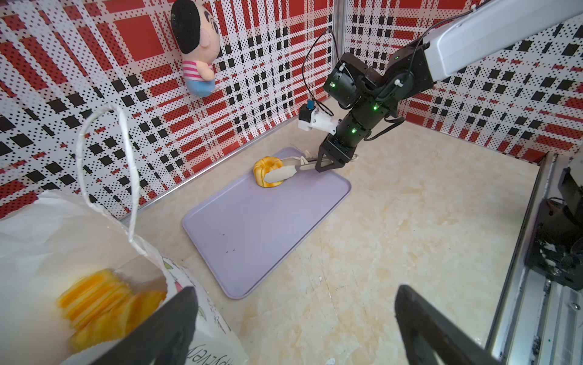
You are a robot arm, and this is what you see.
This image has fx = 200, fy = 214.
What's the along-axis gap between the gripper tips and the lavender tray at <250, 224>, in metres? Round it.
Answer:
Around 0.33 m.
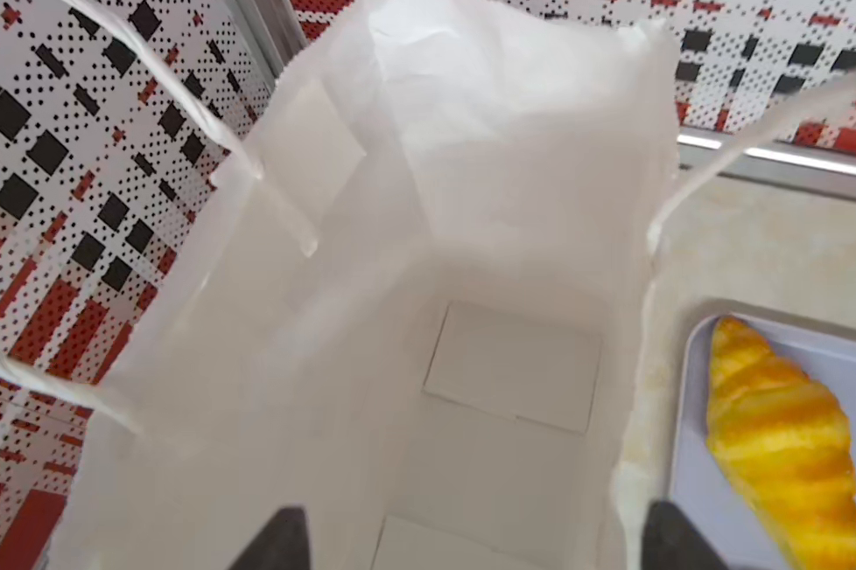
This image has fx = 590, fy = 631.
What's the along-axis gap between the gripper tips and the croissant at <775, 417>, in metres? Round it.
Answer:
Around 0.18 m.
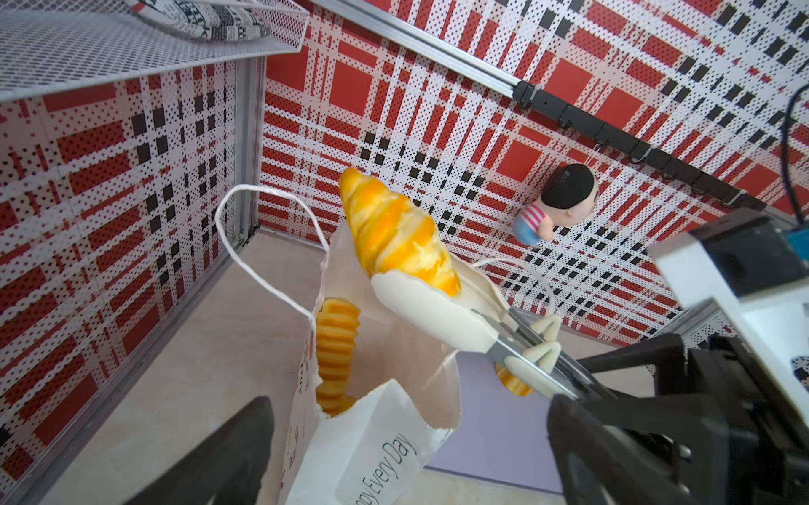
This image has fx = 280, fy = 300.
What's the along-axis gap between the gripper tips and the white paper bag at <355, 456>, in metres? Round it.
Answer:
Around 0.06 m.
